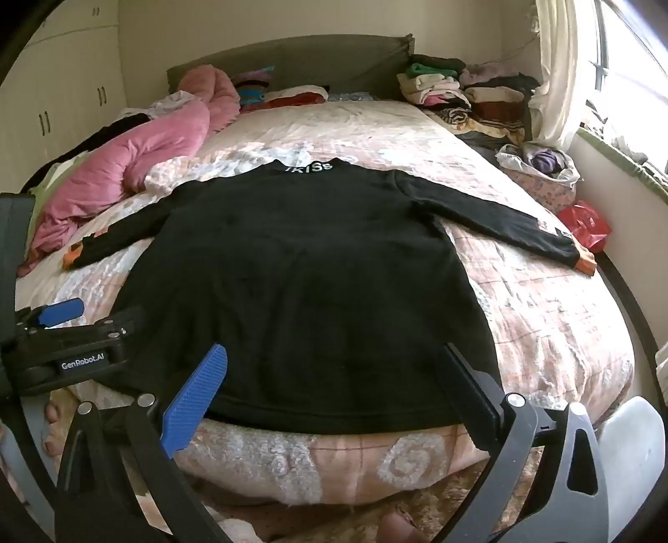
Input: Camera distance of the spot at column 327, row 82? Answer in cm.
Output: 160.5 cm
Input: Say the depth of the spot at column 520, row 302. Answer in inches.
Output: 9.2 in
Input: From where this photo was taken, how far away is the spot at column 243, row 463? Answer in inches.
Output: 6.2 in
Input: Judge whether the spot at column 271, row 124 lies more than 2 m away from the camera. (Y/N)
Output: N
